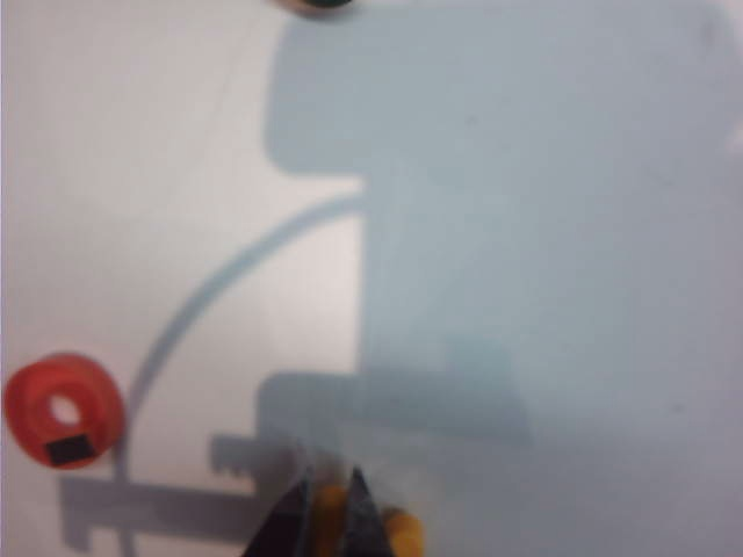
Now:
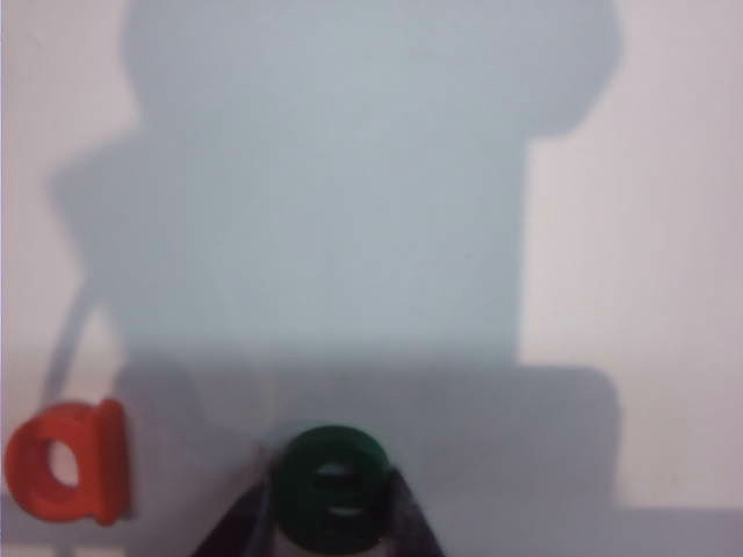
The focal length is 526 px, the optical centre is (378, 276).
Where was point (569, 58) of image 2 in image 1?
out of view
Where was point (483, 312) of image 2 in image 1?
out of view
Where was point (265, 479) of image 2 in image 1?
on the gripper
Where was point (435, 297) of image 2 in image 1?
out of view
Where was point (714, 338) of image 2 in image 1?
out of view
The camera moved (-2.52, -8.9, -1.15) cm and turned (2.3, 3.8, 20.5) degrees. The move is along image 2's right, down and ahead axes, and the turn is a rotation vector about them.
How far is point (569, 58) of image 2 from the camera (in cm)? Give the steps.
In image 1: out of view, so can't triangulate
Estimated depth ≈ 8.8 cm
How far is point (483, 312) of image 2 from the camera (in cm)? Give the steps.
In image 1: out of view, so can't triangulate
Estimated depth ≈ 9.6 cm
